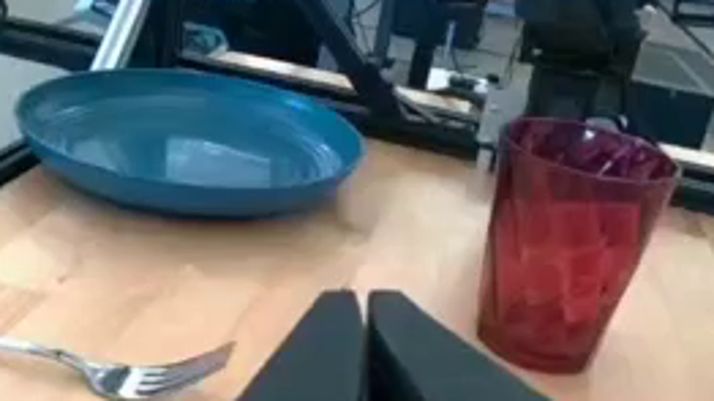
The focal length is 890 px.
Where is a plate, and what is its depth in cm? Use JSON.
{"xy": [178, 143], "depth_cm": 67.5}
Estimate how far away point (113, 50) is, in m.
0.731
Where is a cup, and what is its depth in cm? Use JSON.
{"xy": [549, 238], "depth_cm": 43.2}
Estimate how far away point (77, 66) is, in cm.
81.7
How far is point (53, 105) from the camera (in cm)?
64.5
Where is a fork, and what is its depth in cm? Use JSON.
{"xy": [132, 383], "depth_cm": 37.9}
